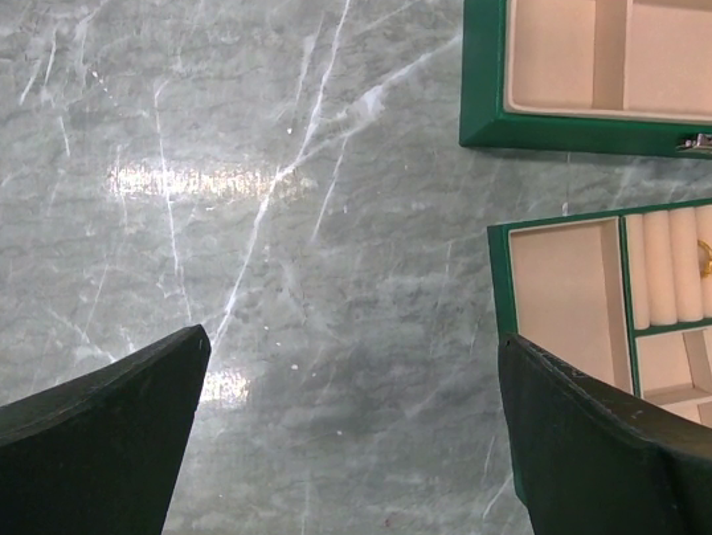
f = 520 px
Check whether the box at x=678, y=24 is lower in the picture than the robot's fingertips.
no

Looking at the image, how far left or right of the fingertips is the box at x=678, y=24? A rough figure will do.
right: 18 centimetres

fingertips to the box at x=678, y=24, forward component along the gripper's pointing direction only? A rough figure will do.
around 22 centimetres

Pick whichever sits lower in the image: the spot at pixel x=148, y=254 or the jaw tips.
the jaw tips

